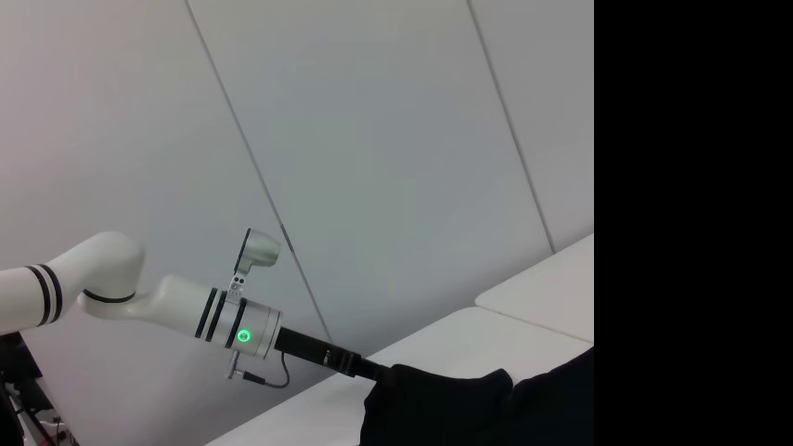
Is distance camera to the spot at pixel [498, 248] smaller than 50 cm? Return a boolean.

false

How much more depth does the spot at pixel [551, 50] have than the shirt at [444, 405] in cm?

29.6

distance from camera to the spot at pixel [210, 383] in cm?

83.8

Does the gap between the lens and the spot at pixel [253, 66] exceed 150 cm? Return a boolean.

false

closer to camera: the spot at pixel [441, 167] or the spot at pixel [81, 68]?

spot at pixel [81, 68]

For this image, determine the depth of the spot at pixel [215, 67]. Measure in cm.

77.6

